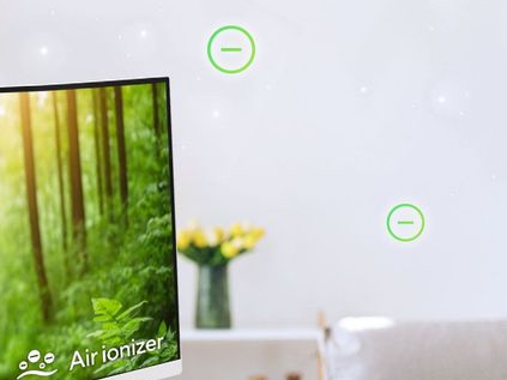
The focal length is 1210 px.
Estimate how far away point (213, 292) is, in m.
3.477
